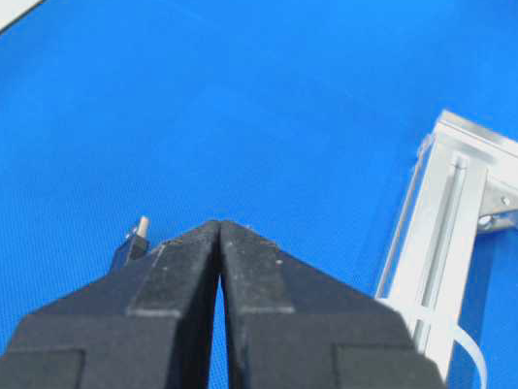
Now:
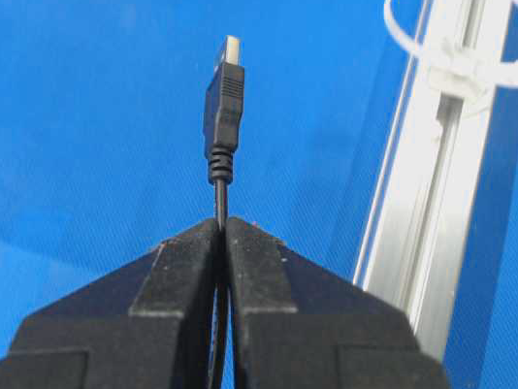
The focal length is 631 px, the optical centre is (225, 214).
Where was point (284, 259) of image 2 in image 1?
on the gripper
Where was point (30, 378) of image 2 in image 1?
on the gripper
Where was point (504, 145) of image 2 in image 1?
out of view
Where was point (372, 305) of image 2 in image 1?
on the gripper
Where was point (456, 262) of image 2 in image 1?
out of view
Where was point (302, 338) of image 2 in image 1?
on the gripper
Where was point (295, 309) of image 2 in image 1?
on the gripper
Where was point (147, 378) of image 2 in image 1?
on the gripper
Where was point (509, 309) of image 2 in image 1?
out of view
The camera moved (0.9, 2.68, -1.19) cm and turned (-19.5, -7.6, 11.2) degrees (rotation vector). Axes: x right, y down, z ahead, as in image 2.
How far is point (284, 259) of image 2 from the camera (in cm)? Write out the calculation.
In image 1: it moves with the camera, so can't triangulate
Estimated depth ~ 11.7 cm
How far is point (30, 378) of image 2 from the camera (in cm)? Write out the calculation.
In image 1: it moves with the camera, so can't triangulate
Estimated depth ~ 7.8 cm
